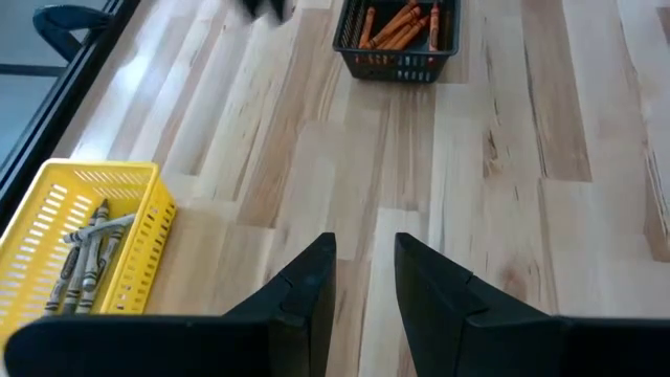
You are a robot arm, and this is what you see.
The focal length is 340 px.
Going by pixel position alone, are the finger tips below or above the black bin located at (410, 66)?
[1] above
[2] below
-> [2]
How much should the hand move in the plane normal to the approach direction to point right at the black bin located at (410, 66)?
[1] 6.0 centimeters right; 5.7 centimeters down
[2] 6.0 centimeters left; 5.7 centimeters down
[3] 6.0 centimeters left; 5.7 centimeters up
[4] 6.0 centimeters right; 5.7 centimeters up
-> [4]
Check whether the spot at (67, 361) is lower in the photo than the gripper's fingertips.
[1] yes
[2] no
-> [1]
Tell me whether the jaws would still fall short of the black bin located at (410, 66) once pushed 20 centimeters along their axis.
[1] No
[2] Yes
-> [2]
